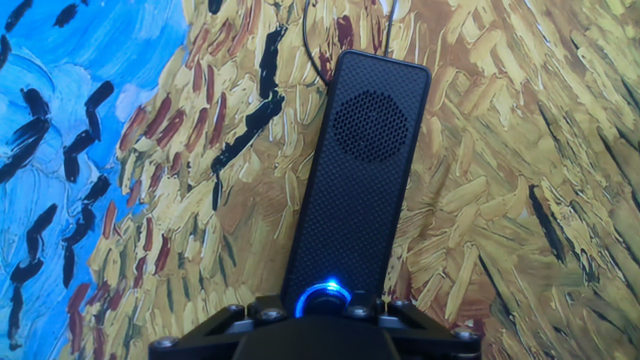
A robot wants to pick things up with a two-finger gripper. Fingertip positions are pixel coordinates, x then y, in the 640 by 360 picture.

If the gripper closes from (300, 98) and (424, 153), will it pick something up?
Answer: Yes

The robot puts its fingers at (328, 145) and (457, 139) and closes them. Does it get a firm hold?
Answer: No

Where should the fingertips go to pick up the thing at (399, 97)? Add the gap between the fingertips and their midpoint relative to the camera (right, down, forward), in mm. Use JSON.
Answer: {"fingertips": [[291, 166], [409, 194]], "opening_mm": 80, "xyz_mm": [18, 3, 293]}

